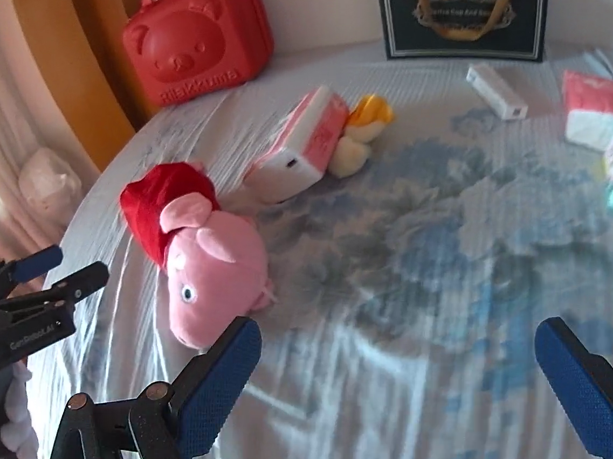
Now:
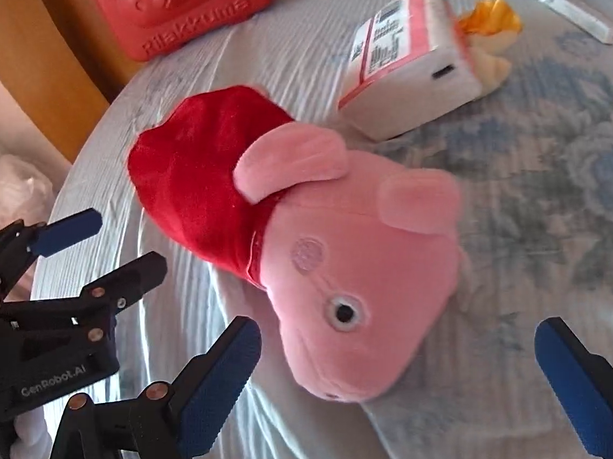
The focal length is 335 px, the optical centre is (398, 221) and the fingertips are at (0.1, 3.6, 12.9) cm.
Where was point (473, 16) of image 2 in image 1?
[356, 110]
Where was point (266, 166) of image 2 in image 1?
[170, 216]
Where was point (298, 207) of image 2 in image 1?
[181, 239]
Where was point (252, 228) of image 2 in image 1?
[164, 246]
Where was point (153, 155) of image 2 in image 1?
[131, 198]
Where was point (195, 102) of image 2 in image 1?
[157, 170]
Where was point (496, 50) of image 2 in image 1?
[363, 138]
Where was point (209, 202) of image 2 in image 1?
[150, 229]
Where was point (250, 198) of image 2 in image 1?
[164, 230]
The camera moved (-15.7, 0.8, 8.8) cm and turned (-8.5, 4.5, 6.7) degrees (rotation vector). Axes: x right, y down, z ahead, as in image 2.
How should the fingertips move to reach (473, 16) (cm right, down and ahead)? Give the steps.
In image 1: (356, 110)
Lens distortion: too large to triangulate
Depth by eye ~ 24.2 cm
Right of the camera ~ 6.4 cm
Down from the camera ~ -17.6 cm
Offset = (right, down, depth) - fingertips = (6.4, -17.6, 24.2) - (0.1, 3.6, 12.9) = (6.3, -21.2, 11.3) cm
Between the fingers? no
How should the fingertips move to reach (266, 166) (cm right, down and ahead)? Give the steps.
In image 1: (170, 216)
Lens distortion: too large to triangulate
Depth by eye ~ 12.9 cm
Right of the camera ~ -5.4 cm
Down from the camera ~ -2.3 cm
Offset = (right, down, depth) - fingertips = (-5.4, -2.3, 12.9) - (0.1, 3.6, 12.9) = (-5.5, -5.9, 0.0) cm
Between the fingers? no
